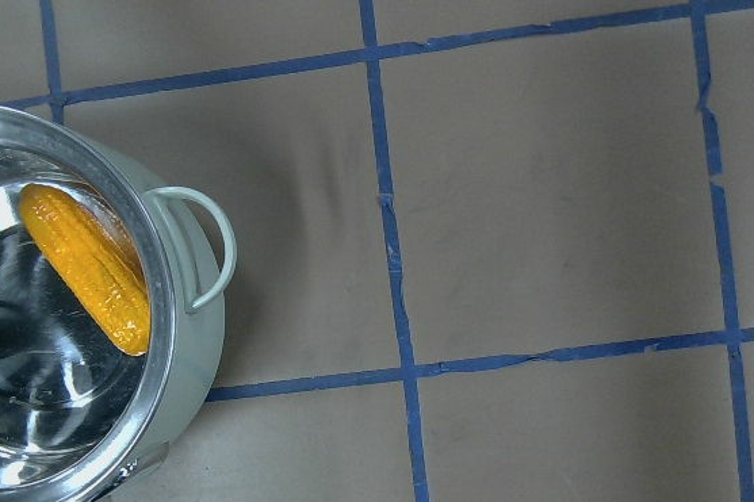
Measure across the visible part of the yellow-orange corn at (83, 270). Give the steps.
True size ≈ 4.3 cm
Edge pixels: (65, 285), (118, 244)
Size in pixels = √((118 - 65)² + (285 - 244)²) = 67 px
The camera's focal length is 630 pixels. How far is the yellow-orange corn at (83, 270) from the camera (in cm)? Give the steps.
Distance from the camera = focal length · true size / size in pixels = 630 · 4.3 / 67 = 40.4 cm
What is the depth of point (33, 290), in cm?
45.4
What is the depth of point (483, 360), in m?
0.465
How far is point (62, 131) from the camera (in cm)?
34.5
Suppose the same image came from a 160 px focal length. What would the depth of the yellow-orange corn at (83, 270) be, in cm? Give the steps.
Distance from the camera = focal length · true size / size in pixels = 160 · 4.3 / 67 = 10.3 cm
